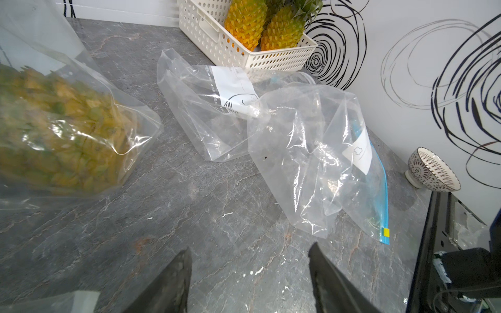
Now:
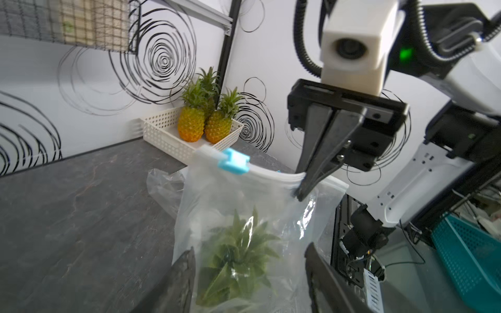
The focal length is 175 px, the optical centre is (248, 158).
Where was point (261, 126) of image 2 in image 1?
[342, 56]
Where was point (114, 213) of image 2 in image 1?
hidden
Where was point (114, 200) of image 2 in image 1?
[115, 82]
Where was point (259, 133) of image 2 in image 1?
[335, 68]
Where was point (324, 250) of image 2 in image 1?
[403, 260]
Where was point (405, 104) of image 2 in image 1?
moved
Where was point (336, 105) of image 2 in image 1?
moved
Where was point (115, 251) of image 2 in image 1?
hidden
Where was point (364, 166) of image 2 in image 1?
moved
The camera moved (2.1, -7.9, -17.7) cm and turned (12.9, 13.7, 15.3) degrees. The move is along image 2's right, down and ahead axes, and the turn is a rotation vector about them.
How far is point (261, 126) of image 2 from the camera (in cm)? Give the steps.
Match in image 1: (342, 56)
Lens distortion: small, but non-square pixels can throw off triangulation
Depth ≈ 87.8 cm
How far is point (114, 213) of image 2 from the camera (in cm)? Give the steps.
Match in image 1: hidden, so can't triangulate
Depth ≈ 38.9 cm
